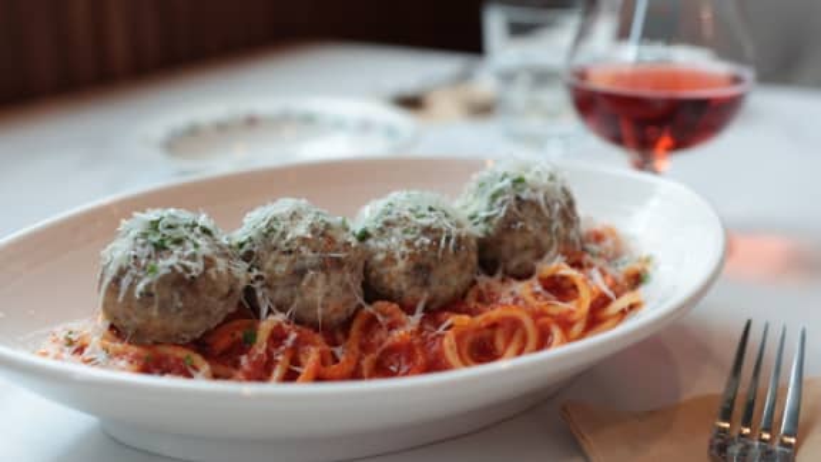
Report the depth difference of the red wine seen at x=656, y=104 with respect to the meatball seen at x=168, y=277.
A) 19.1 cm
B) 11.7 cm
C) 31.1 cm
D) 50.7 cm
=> A
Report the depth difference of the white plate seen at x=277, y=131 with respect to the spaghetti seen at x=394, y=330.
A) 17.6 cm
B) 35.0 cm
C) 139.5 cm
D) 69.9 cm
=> B
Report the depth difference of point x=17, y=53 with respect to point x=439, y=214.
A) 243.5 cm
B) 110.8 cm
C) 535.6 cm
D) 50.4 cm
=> D
